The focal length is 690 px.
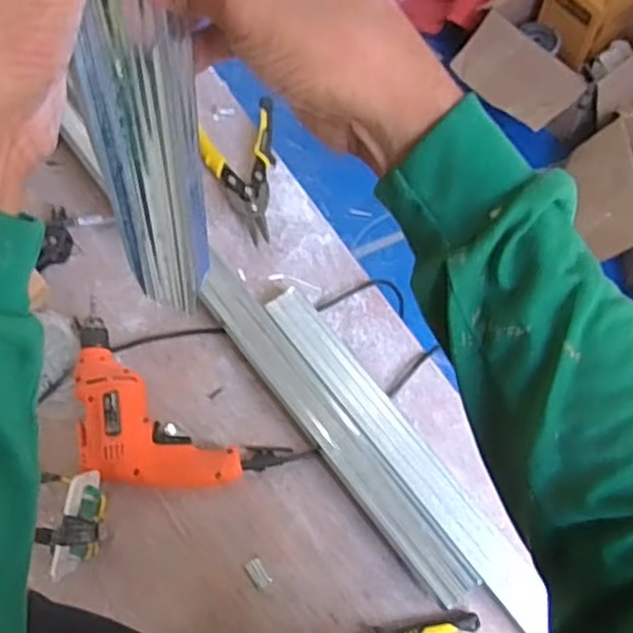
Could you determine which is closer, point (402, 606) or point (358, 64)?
point (358, 64)

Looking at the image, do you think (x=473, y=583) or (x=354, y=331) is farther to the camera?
(x=354, y=331)

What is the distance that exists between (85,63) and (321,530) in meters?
0.547

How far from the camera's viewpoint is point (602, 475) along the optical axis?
0.286m

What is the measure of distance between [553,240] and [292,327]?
572 millimetres

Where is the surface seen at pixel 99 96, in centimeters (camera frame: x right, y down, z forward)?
(-10.8, -10.4, 37.0)

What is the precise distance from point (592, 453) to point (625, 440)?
1.5 centimetres

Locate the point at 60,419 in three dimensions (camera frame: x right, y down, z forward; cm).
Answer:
(-30.6, 13.1, 82.2)

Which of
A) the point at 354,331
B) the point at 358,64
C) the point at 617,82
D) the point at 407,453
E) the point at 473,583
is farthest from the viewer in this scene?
the point at 617,82

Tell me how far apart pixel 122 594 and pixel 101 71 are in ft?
1.895

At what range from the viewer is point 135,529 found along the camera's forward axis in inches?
30.16

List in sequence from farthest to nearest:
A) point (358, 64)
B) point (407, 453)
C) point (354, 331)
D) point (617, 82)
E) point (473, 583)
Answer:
point (617, 82) → point (354, 331) → point (407, 453) → point (473, 583) → point (358, 64)

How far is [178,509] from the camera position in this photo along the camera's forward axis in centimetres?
77.4

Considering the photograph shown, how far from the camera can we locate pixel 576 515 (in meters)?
0.299

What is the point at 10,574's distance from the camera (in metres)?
0.313

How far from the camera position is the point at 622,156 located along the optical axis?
163.6cm

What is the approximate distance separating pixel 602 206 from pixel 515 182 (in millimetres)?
1496

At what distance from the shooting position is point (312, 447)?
79.6 centimetres

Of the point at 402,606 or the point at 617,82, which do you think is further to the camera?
the point at 617,82

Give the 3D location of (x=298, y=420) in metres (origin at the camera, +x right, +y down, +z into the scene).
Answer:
(-0.020, 0.128, 0.792)

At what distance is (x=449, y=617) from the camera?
68.1 cm

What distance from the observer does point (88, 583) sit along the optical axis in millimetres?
735

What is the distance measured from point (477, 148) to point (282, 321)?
1.886 feet
